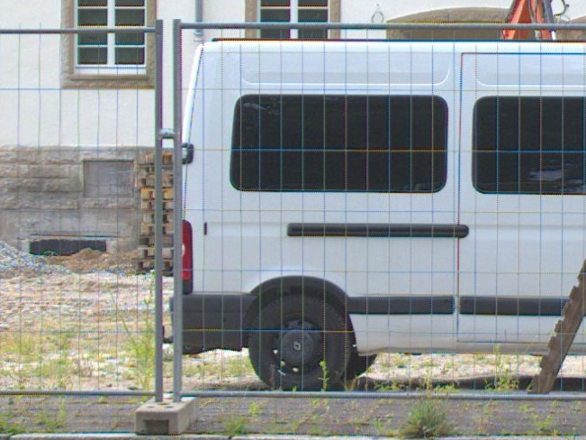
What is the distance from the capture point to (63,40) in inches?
1972

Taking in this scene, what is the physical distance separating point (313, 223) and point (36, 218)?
29.7 m

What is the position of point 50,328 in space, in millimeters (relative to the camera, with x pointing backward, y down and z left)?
(-28777, 1002, 2244)

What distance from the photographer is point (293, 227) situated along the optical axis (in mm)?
20878

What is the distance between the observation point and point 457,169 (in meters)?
20.9

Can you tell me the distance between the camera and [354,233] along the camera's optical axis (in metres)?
20.9

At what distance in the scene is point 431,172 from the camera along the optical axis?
2082 cm

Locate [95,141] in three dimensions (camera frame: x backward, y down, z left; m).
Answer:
(-50.05, -1.26, 3.18)

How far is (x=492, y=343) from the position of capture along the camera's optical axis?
20.7 meters

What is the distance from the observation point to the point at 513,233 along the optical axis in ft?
67.8

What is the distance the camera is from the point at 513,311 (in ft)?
67.8

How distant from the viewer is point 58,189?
164ft

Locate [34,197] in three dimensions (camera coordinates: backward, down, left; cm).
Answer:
(-5020, -35, 417)
